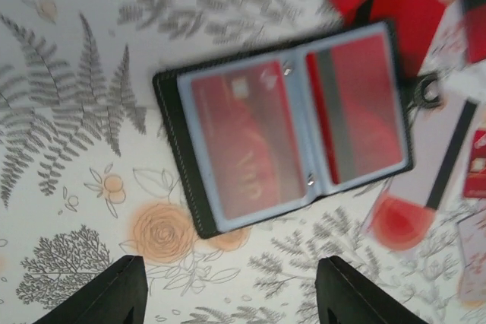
Measured perpendicular to the gripper's pointing axis, is the card holder at x=285, y=120 more than 2cm away? Reply YES or NO. YES
If the gripper moves 20cm straight forward, do its fingertips undershoot the position level with the card holder at x=285, y=120? Reply YES or NO. NO
